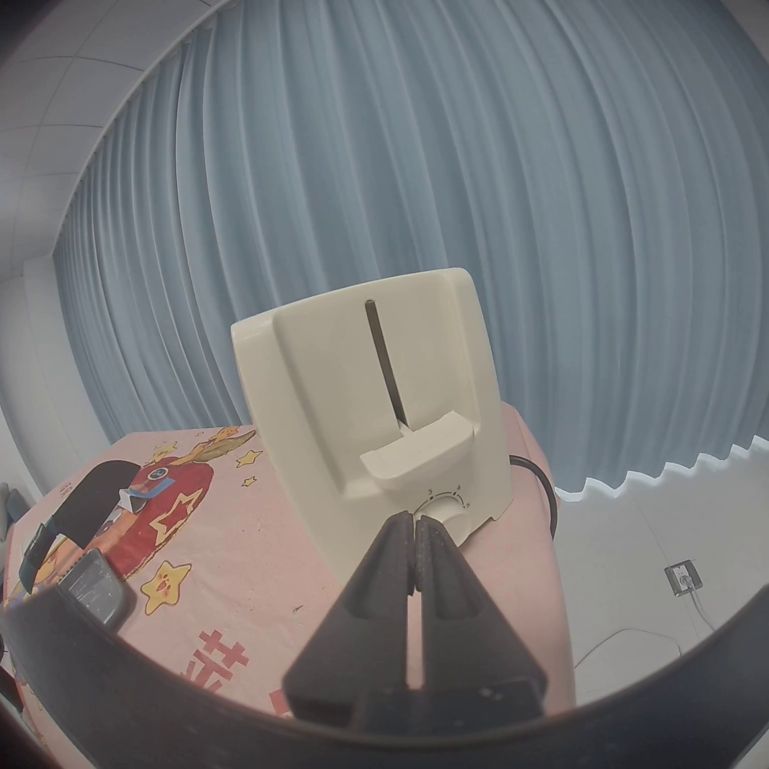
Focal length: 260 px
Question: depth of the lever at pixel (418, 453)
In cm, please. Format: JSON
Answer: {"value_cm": 10.6}

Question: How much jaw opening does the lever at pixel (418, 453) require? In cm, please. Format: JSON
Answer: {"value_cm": 2.2}

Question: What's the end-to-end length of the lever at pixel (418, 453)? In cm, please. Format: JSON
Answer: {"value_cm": 4.8}

